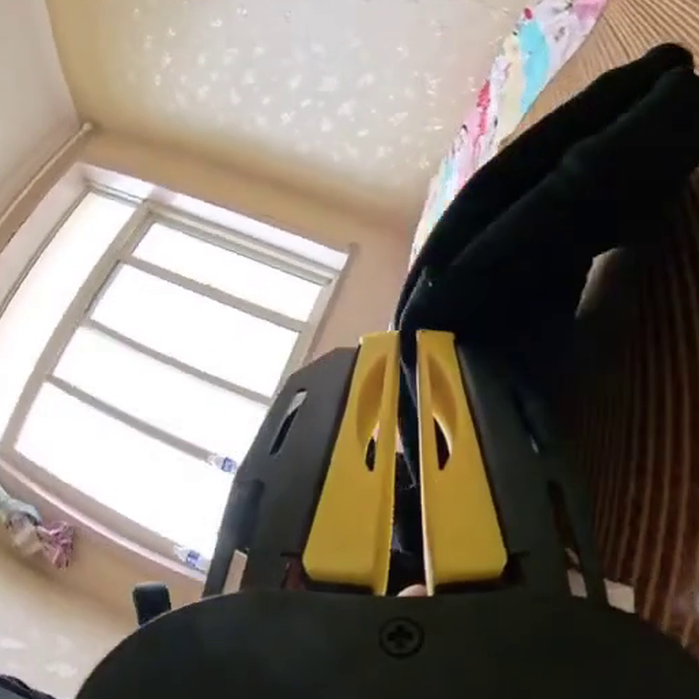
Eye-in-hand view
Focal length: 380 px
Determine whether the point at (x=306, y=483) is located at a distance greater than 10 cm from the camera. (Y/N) N
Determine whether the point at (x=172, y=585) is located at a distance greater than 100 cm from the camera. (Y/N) Y
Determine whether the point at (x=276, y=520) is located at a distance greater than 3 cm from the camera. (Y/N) Y
